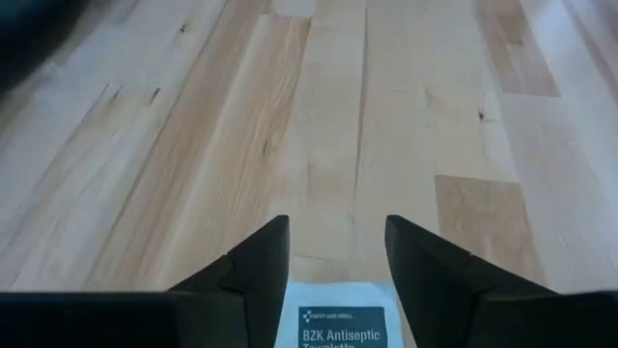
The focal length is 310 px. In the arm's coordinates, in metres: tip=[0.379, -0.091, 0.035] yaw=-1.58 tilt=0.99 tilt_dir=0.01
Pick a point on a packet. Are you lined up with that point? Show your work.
Packet: at (340, 325)
Where the gripper would land if lowered straight down: (336, 274)
Gap right in the picture ≈ 0.001 m
Gap up in the picture ≈ -0.022 m
Picture right, in the arm's axes = (cos(yaw), sin(yaw)) = (cos(-1.58), sin(-1.58)) = (-0.009, -1.000)
Picture up, in the arm's axes = (-sin(yaw), cos(yaw)) = (1.000, -0.009)
Move = gap right × picture right + gap up × picture up = 0.001 × (-0.009, -1.000) + (-0.022) × (1.000, -0.009) = (-0.022, -0.001) m
Goal = tip + move = (0.379, -0.091) + (-0.022, -0.001) = (0.357, -0.092) m
Distance to move = √((-0.022)² + (-0.001)²) = 0.022 m
Lined up (within 0.02 m)? 0.022 ≥ 0.02, so no
